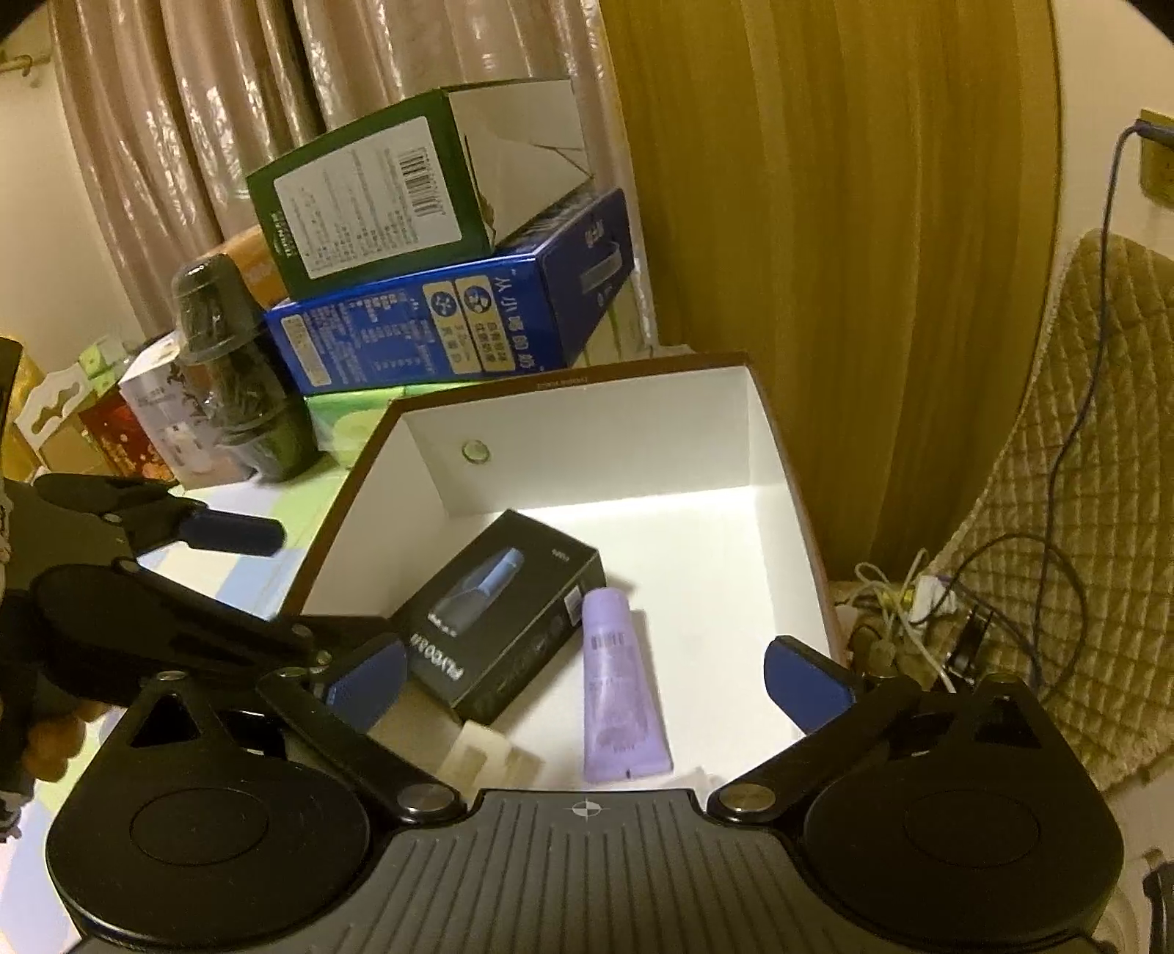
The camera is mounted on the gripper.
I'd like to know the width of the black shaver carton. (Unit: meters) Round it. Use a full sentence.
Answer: The true width of the black shaver carton is 0.09 metres.
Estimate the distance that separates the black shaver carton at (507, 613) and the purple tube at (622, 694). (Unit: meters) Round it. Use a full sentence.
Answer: Taking depth into account, the black shaver carton and the purple tube are 0.08 metres apart.
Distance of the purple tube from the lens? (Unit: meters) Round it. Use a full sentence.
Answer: Seen from the camera, the purple tube lies at a depth of 0.28 metres.
